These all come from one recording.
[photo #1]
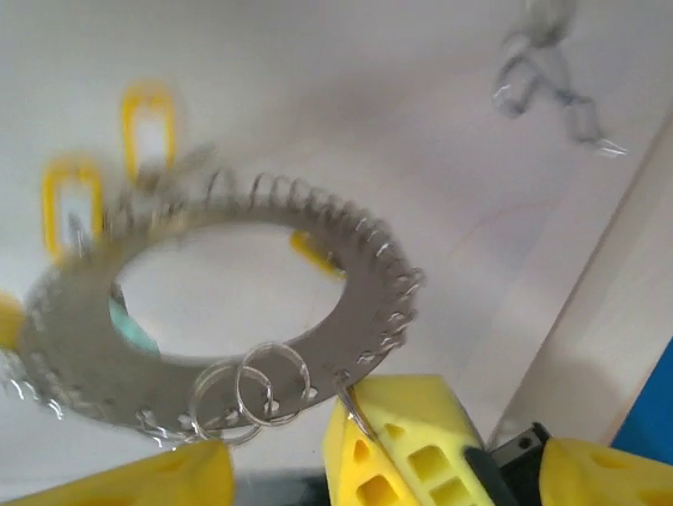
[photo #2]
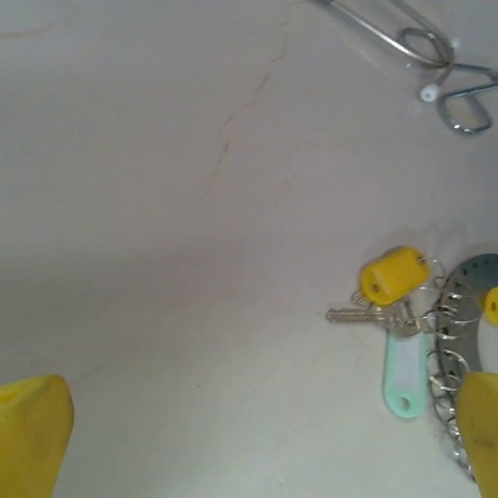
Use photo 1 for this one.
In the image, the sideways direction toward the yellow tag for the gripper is left.
